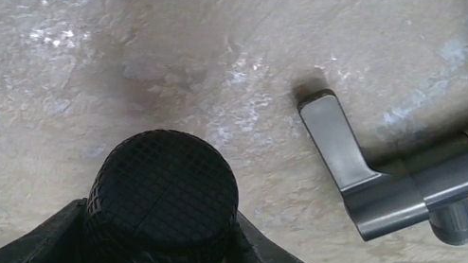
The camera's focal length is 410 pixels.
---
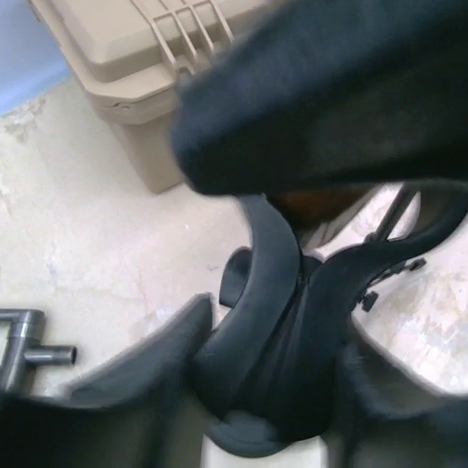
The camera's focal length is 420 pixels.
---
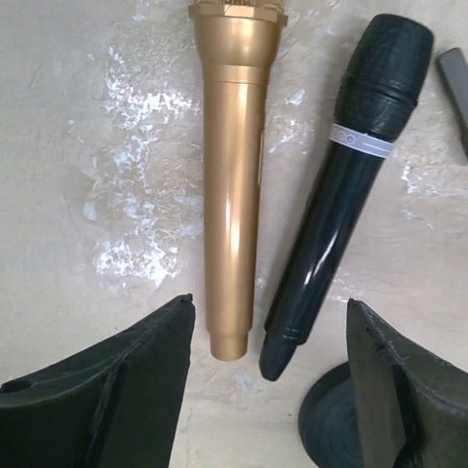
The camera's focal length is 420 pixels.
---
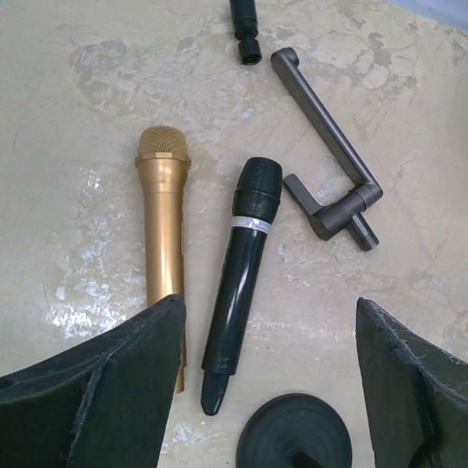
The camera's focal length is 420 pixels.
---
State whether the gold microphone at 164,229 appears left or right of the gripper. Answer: left
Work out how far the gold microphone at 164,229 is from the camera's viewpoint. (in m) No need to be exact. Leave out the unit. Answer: 0.36
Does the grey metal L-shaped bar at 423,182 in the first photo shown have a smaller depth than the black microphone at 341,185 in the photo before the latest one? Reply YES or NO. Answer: YES
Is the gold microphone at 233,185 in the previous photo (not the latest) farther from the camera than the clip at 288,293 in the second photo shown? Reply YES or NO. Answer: YES
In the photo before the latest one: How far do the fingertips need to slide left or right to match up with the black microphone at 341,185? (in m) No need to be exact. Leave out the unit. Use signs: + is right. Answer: +0.04
